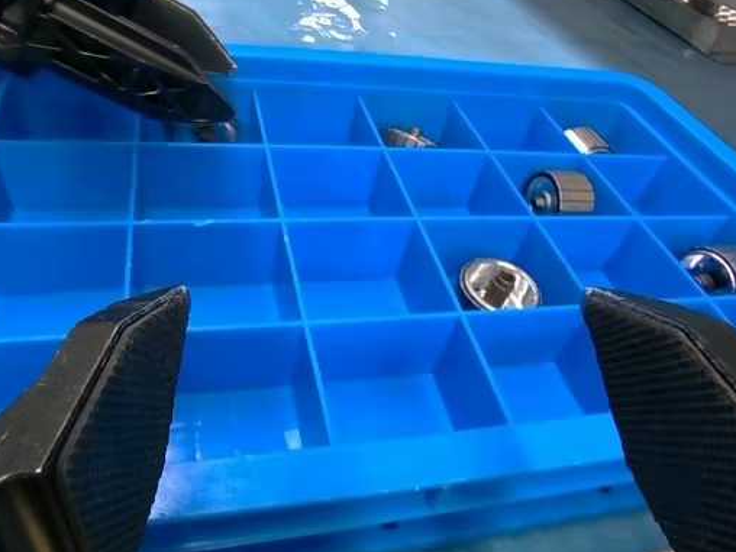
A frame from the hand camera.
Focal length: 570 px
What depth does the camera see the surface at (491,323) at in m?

0.200 m or so.

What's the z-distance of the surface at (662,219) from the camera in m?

It's 0.258 m away.

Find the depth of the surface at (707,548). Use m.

It's roughly 0.075 m from the lens.

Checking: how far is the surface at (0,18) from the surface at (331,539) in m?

I'd say 0.192 m.

